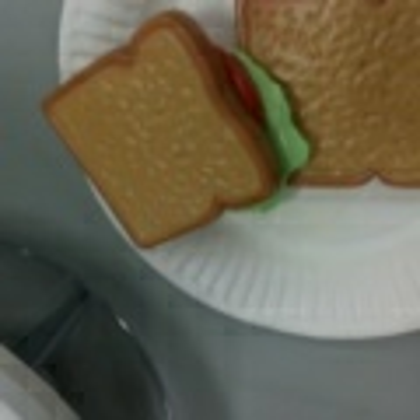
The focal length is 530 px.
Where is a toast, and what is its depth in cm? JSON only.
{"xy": [159, 127], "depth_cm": 21.7}
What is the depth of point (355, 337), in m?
0.275
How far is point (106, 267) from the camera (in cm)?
30.0
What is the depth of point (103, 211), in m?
0.286
